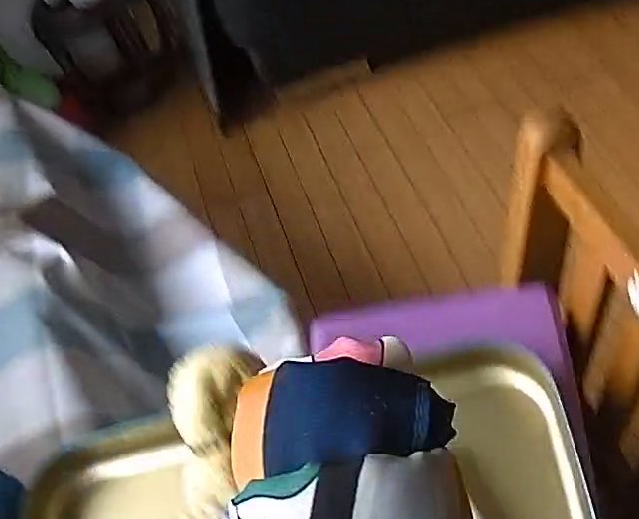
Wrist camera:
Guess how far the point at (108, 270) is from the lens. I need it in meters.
0.591
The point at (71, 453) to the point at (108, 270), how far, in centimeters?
22.4
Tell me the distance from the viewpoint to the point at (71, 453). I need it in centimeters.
39.2
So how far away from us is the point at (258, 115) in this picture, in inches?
46.0
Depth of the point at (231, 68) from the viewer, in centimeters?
110.9
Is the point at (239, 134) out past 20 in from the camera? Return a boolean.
true
